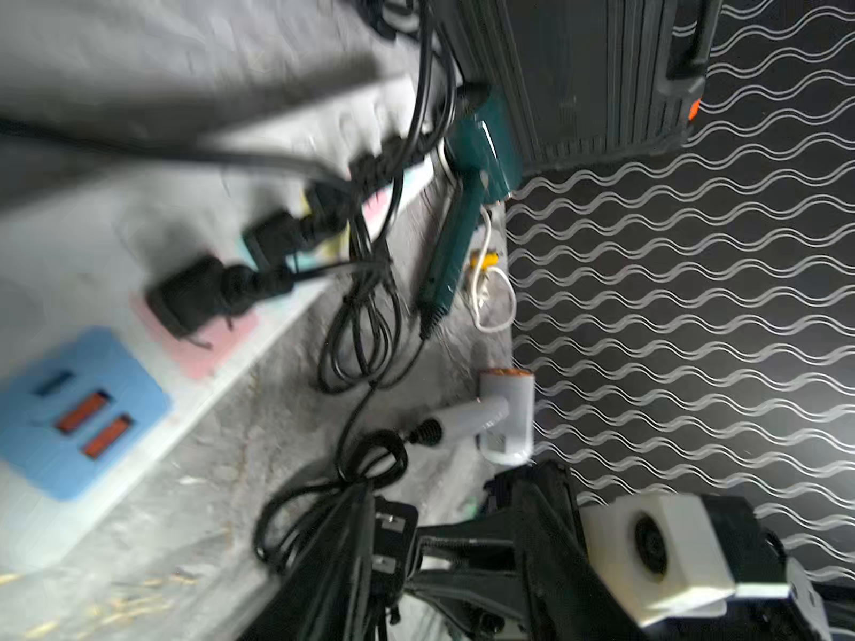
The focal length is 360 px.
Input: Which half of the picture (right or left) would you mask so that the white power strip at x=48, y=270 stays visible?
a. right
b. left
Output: a
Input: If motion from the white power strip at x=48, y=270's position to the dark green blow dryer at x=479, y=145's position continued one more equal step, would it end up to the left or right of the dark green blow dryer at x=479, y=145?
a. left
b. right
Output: b
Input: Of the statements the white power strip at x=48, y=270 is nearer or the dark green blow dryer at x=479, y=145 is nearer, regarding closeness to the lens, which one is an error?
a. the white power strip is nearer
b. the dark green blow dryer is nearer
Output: b
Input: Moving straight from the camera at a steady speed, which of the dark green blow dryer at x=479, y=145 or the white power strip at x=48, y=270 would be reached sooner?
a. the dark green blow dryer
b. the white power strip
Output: b
